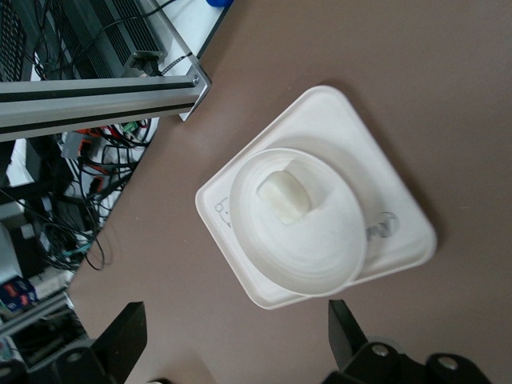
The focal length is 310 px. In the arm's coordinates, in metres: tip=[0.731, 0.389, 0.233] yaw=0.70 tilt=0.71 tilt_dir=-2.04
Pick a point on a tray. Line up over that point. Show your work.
Tray: pixel (391, 208)
Going straight down, the gripper lands at: (378, 186)
Offset right in the picture ≈ 0.017 m
Offset up in the picture ≈ -0.022 m
Picture right, in the arm's axes = (cos(yaw), sin(yaw)) = (cos(0.70), sin(0.70)) = (0.765, 0.644)
Picture up, in the arm's axes = (-sin(yaw), cos(yaw)) = (-0.644, 0.765)
Move = offset right * picture right + offset up * picture up = 0.017 * (0.765, 0.644) + (-0.022) * (-0.644, 0.765) = (0.027, -0.006) m
New position = tip + move = (0.731, 0.389) + (0.027, -0.006) = (0.758, 0.383) m
Distance to move = sqrt(0.027^2 + (-0.006)^2) = 0.028 m
Lined up before the move (within 0.02 m)? 0.028 >= 0.02, so no
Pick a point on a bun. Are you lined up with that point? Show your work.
Bun: pixel (283, 198)
Going straight down, the gripper lands at: (378, 186)
Offset right in the picture ≈ -0.106 m
Offset up in the picture ≈ -0.032 m
Picture right, in the arm's axes = (cos(yaw), sin(yaw)) = (cos(0.70), sin(0.70)) = (0.765, 0.644)
Picture up, in the arm's axes = (-sin(yaw), cos(yaw)) = (-0.644, 0.765)
Move = offset right * picture right + offset up * picture up = -0.106 * (0.765, 0.644) + (-0.032) * (-0.644, 0.765) = (-0.060, -0.093) m
New position = tip + move = (0.731, 0.389) + (-0.060, -0.093) = (0.671, 0.296) m
Distance to move = sqrt((-0.060)^2 + (-0.093)^2) = 0.111 m
Lined up (within 0.02 m)? 0.111 >= 0.02, so no
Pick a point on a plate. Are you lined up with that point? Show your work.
Plate: pixel (321, 257)
Going straight down, the gripper lands at: (378, 186)
Offset right in the picture ≈ -0.057 m
Offset up in the picture ≈ -0.110 m
Picture right, in the arm's axes = (cos(yaw), sin(yaw)) = (cos(0.70), sin(0.70)) = (0.765, 0.644)
Picture up, in the arm's axes = (-sin(yaw), cos(yaw)) = (-0.644, 0.765)
Move = offset right * picture right + offset up * picture up = -0.057 * (0.765, 0.644) + (-0.110) * (-0.644, 0.765) = (0.027, -0.121) m
New position = tip + move = (0.731, 0.389) + (0.027, -0.121) = (0.758, 0.268) m
Distance to move = sqrt(0.027^2 + (-0.121)^2) = 0.124 m
Lined up (within 0.02 m)? 0.124 >= 0.02, so no
